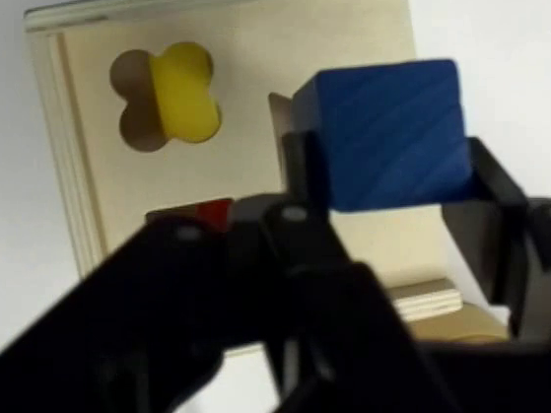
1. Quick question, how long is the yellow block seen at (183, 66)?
0.037 meters
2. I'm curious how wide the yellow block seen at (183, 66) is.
0.020 meters
